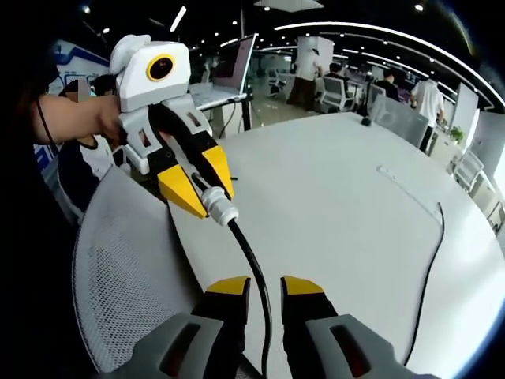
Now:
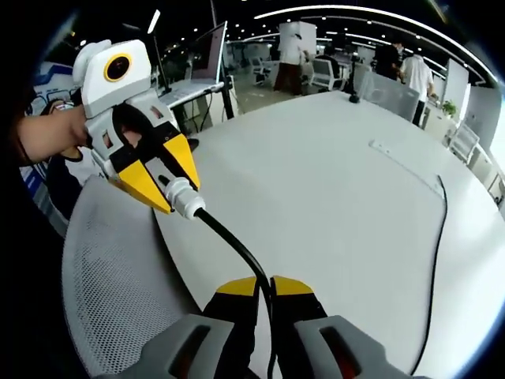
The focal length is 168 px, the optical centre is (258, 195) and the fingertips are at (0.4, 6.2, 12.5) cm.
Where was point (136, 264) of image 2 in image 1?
[151, 258]
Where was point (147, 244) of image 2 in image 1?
[161, 240]
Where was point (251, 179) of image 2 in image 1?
[267, 191]
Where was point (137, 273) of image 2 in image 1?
[151, 267]
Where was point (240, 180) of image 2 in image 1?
[257, 191]
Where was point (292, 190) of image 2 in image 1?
[304, 205]
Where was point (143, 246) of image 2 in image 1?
[157, 242]
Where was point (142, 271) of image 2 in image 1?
[156, 265]
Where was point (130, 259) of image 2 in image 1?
[144, 253]
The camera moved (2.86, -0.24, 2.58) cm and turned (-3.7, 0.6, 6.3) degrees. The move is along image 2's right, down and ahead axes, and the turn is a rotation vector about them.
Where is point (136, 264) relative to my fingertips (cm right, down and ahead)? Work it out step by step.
Match in image 1: (151, 258)
Lens distortion: too large to triangulate
Depth by eye ≈ 19.7 cm
Right of the camera ≈ -19.3 cm
Down from the camera ≈ 10.9 cm
From the fingertips = (right, down, depth) - fingertips = (-19.3, 10.9, 19.7) - (0.4, 6.2, 12.5) = (-19.7, 4.7, 7.2) cm
Would the fingertips close on that exact spot? no
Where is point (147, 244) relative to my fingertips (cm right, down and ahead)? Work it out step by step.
Match in image 1: (161, 240)
Lens distortion: too large to triangulate
Depth by eye ≈ 25.0 cm
Right of the camera ≈ -20.6 cm
Down from the camera ≈ 8.9 cm
From the fingertips = (right, down, depth) - fingertips = (-20.6, 8.9, 25.0) - (0.4, 6.2, 12.5) = (-21.0, 2.7, 12.5) cm
Would the fingertips close on that exact spot? no
